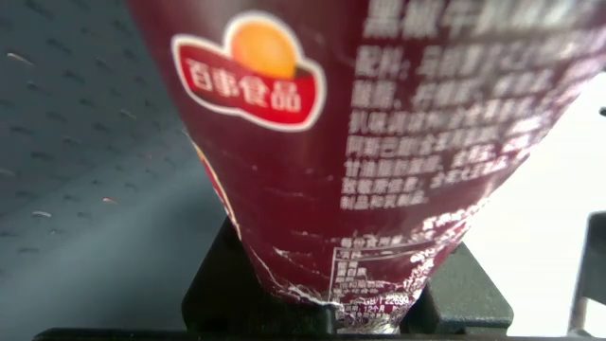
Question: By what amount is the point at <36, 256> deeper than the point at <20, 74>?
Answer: about 0.056m

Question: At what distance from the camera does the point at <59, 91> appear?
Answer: about 0.239m

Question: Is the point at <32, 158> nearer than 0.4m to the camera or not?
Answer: yep

